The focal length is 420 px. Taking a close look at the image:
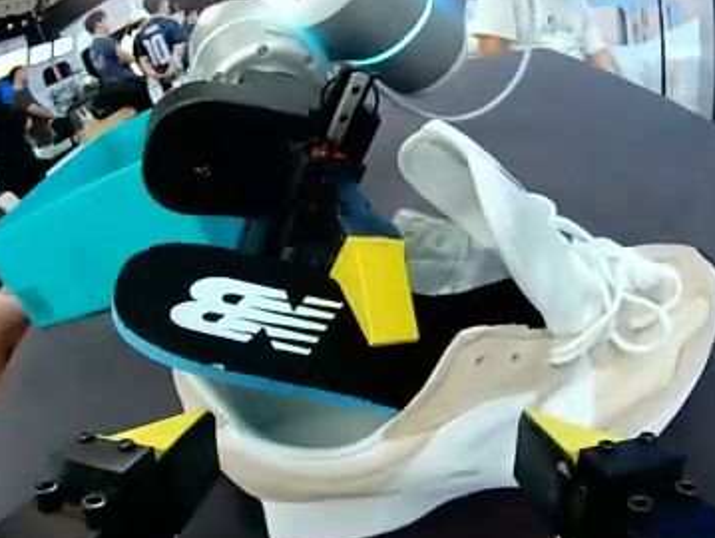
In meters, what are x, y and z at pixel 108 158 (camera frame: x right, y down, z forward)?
(-0.455, -0.197, 0.653)

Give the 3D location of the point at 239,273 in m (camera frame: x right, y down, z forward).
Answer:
(-0.042, 0.002, 0.146)

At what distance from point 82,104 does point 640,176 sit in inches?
112.69

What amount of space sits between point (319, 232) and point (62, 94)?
6663 mm

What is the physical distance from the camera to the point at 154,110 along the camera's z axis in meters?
0.182

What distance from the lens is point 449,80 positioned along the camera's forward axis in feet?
2.437

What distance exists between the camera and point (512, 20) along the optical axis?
111.2 centimetres

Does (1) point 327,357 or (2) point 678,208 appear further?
(2) point 678,208

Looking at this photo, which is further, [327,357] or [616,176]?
[616,176]

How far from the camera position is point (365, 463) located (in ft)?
0.457

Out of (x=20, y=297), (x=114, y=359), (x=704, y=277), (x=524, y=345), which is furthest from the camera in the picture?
(x=20, y=297)

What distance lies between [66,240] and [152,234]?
0.343 ft

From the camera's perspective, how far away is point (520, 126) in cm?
50.4

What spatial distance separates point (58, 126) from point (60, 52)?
3975mm

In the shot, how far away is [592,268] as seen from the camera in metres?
0.150

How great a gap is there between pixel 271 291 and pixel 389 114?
58.2 cm

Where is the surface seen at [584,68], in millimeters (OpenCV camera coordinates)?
(436, -384, 660)

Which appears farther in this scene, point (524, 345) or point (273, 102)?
point (273, 102)

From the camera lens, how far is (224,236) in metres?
0.415

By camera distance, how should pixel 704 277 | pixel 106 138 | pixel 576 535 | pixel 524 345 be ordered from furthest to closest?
pixel 106 138 → pixel 704 277 → pixel 524 345 → pixel 576 535

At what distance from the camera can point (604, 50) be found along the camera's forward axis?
3.879ft

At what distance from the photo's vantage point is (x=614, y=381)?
149mm

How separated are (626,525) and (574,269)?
0.100 meters
